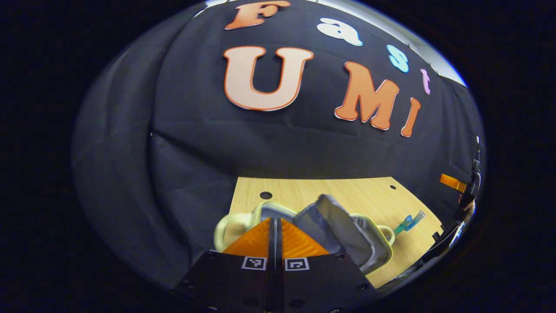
**Question:** Do you think the spot at pixel (301, 254) or the spot at pixel (260, 238) is closer to the camera?
**Answer:** The spot at pixel (301, 254).

**Question:** Report the point-to-point distance between the spot at pixel (301, 254) and the spot at pixel (260, 238).
**Answer:** Roughly 4.2 cm.

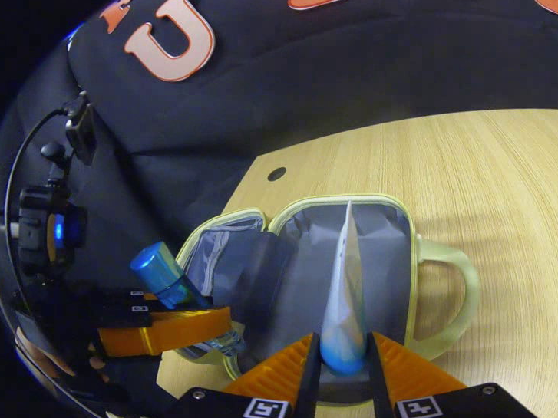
**Question:** Do you think the spot at pixel (266, 200) or the spot at pixel (235, 254) is closer to the camera?
**Answer:** The spot at pixel (235, 254).

**Question:** Report the point-to-point distance between the white-and-blue tube at (344, 293) and the wooden table at (536, 201).
**Answer:** Roughly 36.3 cm.

